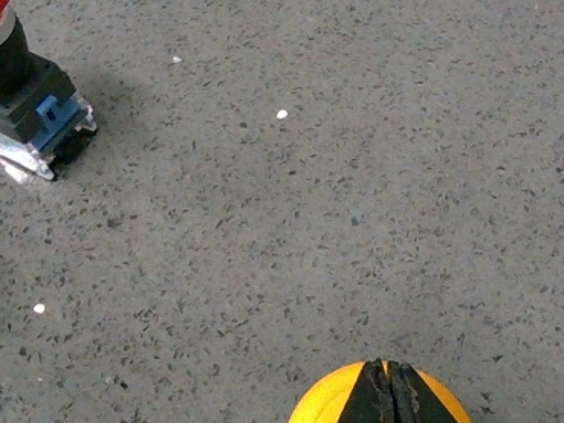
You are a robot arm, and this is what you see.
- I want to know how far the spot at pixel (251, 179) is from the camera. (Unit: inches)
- 9.2 in
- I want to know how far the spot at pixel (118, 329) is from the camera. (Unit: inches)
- 8.1 in
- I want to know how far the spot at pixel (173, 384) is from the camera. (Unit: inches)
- 7.7 in
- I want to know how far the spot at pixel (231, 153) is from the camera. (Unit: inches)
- 9.5 in
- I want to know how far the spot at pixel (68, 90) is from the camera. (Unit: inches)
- 8.8 in
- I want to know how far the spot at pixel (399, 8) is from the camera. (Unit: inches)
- 10.8 in
